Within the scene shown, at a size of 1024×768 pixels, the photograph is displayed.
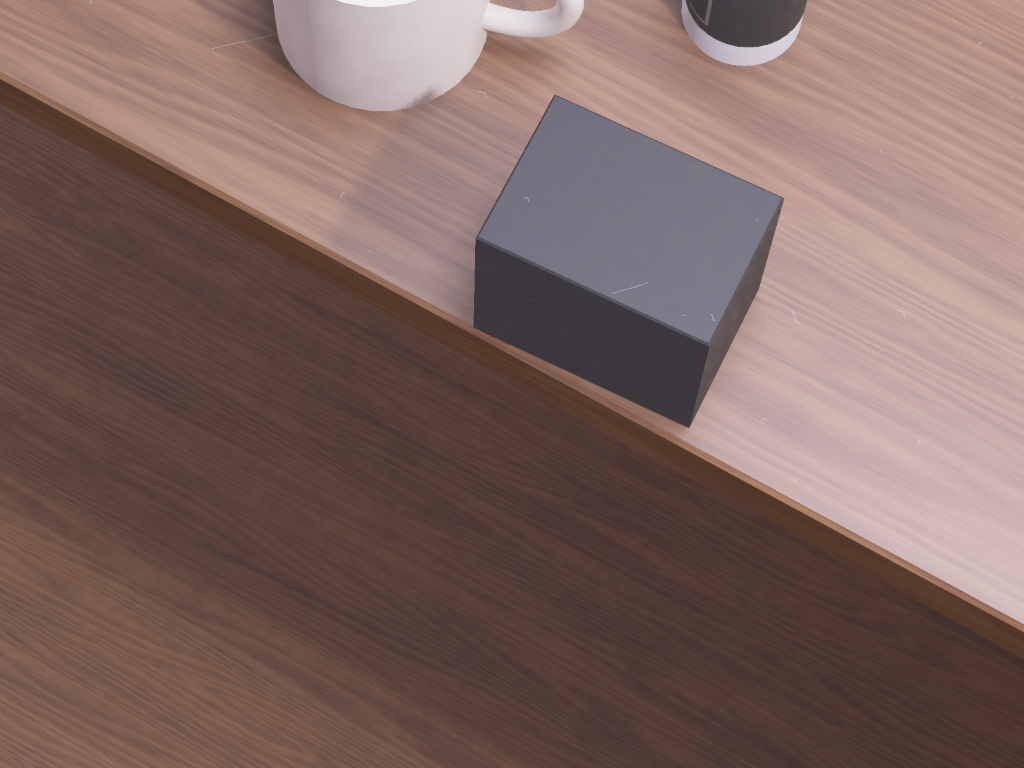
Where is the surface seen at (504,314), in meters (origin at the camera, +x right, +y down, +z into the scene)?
(-0.003, -0.025, 0.951)

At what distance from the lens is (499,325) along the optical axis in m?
0.963

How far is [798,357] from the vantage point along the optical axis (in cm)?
97.6

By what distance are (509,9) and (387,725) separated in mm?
729

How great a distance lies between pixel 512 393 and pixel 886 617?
278 millimetres

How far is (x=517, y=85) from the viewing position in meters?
1.013

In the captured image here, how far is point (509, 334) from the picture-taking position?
3.170 feet

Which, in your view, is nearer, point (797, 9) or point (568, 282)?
point (568, 282)

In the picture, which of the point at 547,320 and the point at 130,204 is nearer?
the point at 547,320

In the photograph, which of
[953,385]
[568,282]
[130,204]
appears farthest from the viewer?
[130,204]

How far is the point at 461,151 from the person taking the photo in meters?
1.003

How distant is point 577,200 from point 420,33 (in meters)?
0.098

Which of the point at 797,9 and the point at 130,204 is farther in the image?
the point at 130,204

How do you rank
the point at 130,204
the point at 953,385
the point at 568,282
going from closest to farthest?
the point at 568,282
the point at 953,385
the point at 130,204

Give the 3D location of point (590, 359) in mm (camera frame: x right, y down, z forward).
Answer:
(28, -9, 950)

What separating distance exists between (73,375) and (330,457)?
176mm

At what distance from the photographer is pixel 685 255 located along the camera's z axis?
0.900m

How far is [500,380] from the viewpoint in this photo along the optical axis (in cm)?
171.5

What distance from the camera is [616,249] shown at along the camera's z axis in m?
0.900

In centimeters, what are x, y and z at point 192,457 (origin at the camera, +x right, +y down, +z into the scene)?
(-20.4, 4.7, 169.2)

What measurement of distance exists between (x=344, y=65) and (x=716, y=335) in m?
0.185

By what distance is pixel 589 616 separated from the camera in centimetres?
166.1

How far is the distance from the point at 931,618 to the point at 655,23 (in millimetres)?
732
